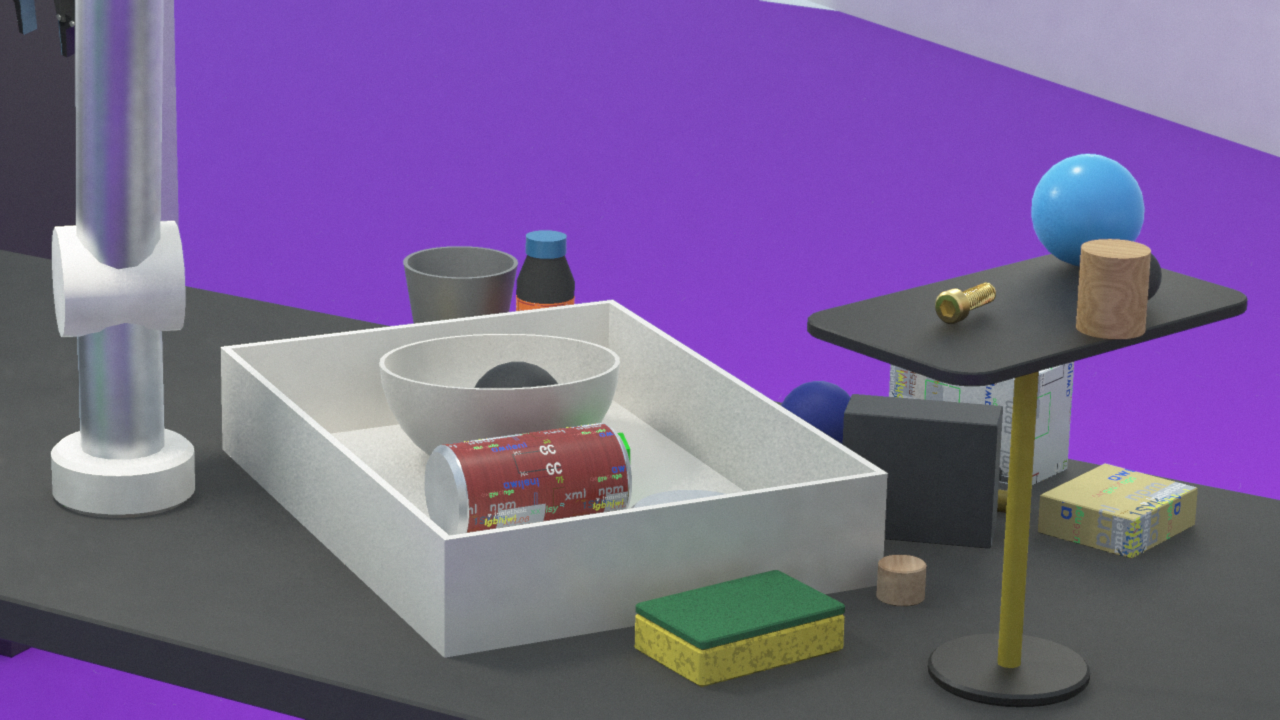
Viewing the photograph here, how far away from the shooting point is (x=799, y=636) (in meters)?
1.974

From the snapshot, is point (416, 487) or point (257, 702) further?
point (416, 487)

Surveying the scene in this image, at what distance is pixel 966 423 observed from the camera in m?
2.143

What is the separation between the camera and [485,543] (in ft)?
6.449

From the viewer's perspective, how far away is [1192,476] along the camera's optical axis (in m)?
4.421

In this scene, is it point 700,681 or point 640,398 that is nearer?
point 700,681

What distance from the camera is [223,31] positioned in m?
6.885

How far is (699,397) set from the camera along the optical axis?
2.297m

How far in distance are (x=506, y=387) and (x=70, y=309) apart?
11.86 inches

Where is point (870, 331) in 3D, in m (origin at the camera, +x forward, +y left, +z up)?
(1.847, -0.128, 0.016)

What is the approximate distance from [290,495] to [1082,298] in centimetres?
60.4

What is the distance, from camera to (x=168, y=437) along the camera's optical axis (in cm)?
223.3

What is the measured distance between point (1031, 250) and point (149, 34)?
3507mm

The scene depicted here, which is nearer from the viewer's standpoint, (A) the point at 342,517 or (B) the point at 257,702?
(B) the point at 257,702

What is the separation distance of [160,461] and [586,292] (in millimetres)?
2990

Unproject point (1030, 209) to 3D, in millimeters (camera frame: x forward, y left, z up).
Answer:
(5689, -669, 258)

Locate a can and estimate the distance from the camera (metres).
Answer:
(527,478), 2.124 metres

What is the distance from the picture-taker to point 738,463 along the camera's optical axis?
88.77 inches
